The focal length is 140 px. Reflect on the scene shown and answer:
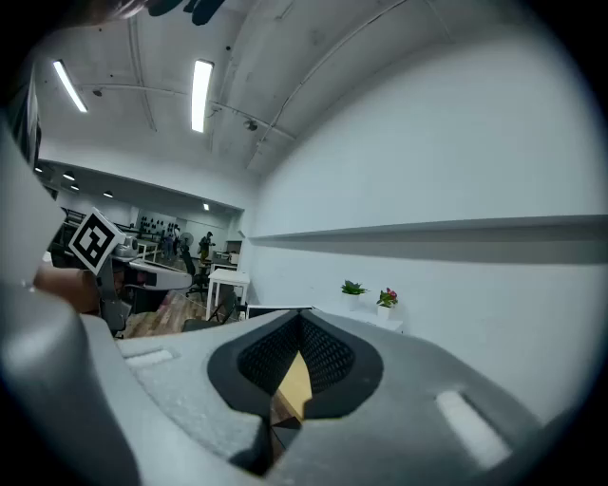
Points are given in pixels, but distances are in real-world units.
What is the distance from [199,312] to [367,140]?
319.6cm

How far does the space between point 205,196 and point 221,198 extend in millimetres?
356

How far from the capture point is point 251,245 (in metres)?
3.203

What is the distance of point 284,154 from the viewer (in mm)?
2290

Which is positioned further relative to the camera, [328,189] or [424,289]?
[328,189]

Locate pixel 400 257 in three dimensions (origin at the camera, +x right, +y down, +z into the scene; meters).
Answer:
(0.575, 0.093, 0.753)

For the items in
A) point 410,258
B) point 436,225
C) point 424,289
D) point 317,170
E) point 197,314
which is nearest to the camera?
point 436,225

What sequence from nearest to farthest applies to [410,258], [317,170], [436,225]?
[436,225]
[410,258]
[317,170]

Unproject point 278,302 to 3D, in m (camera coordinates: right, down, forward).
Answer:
(-0.317, 0.785, 1.774)

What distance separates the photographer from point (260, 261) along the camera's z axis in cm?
258.4

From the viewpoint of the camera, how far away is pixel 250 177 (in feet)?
10.780

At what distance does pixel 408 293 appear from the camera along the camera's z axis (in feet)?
2.214

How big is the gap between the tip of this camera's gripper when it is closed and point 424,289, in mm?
844

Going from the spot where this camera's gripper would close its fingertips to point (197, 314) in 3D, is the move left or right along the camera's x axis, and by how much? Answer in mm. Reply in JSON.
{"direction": "left", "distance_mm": 1754}

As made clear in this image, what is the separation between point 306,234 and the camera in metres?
1.474

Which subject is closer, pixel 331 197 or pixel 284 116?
pixel 331 197

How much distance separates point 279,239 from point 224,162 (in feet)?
8.333

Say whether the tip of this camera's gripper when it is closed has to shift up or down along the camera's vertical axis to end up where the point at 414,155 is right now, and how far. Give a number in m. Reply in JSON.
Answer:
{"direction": "up", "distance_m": 0.519}

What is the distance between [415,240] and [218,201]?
344.0 centimetres

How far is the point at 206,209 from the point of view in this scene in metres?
5.040

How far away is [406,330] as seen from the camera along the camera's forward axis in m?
0.623

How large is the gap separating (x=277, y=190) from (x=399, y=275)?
200.2cm

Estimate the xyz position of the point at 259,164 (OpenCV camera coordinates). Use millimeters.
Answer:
(-986, -1765, 2967)

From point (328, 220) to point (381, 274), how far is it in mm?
547

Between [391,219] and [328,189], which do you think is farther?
[328,189]

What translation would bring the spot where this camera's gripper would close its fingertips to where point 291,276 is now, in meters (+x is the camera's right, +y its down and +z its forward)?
(-0.135, 0.358, 1.563)

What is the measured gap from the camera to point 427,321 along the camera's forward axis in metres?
0.553
